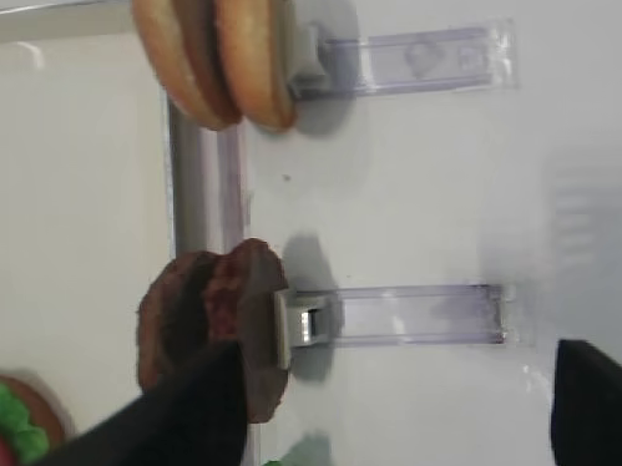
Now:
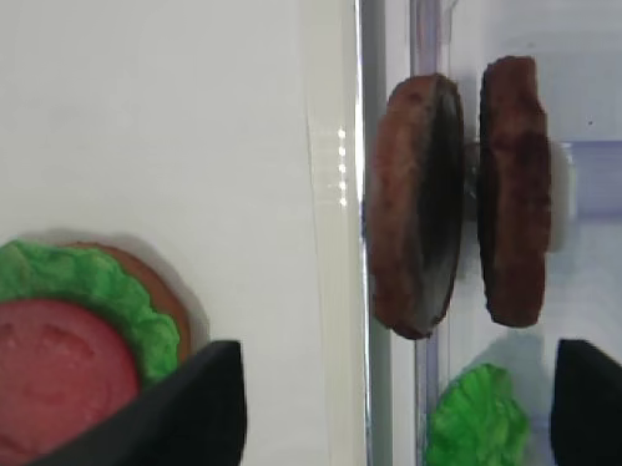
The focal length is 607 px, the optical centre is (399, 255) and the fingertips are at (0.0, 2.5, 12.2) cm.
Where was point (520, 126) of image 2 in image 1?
[218, 286]
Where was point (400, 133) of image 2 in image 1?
[155, 292]
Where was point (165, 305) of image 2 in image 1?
[42, 421]
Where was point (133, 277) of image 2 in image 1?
[19, 399]
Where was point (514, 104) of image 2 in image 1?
[221, 271]
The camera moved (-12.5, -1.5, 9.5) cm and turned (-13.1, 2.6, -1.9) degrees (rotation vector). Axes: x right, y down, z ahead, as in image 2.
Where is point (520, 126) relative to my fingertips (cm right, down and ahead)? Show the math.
Match in image 1: (218, 286)
Lens distortion: small
Corrected for the turn = (218, 286) rotated by (13.1, -2.6, 1.9) degrees = (186, 139)
Disparity in x = 186 − 520 = -334 px
Pixels from centre = 186 − 399 = -213 px
Depth = (focal length × move right − pixels from centre × move ahead) ÷ disparity = (607 × (-12.5) − (-213) × 9.5) ÷ (-334) = (-7587.5 − (-2023.5)) ÷ (-334) = -5564 ÷ (-334) = 16.7 cm
Right of the camera = (x − centre x) × depth ÷ focal length = (520 − 399) × 16.7 ÷ 607 = 3.3 cm
Down from the camera = (y − centre y) × depth ÷ focal length = (126 − 255) × 16.7 ÷ 607 = -3.5 cm
From the fingertips = (right, down, depth) − fingertips = (3.3, -3.5, 16.7) − (0.0, 2.5, 12.2) = (3.3, -6.0, 4.5) cm
Between the fingers? no
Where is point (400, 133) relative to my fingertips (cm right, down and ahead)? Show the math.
Match in image 1: (155, 292)
Lens distortion: small
Corrected for the turn = (155, 292) rotated by (13.1, -2.6, 1.9) degrees = (120, 143)
Disparity in x = 120 − 400 = -280 px
Pixels from centre = 120 − 399 = -279 px
Depth = (focal length × move right − pixels from centre × move ahead) ÷ disparity = (607 × (-12.5) − (-279) × 9.5) ÷ (-280) = (-7587.5 − (-2650.5)) ÷ (-280) = -4937 ÷ (-280) = 17.6 cm
Right of the camera = (x − centre x) × depth ÷ focal length = (400 − 399) × 17.6 ÷ 607 = 0.0 cm
Down from the camera = (y − centre y) × depth ÷ focal length = (133 − 255) × 17.6 ÷ 607 = -3.5 cm
From the fingertips = (right, down, depth) − fingertips = (0.0, -3.5, 17.6) − (0.0, 2.5, 12.2) = (0.0, -6.0, 5.4) cm
Between the fingers? no
